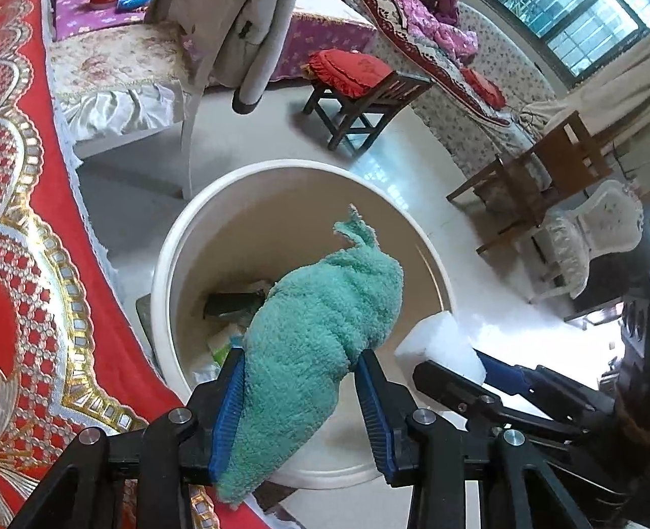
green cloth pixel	(320, 318)
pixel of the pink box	No pink box in view
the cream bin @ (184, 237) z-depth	19.7 cm
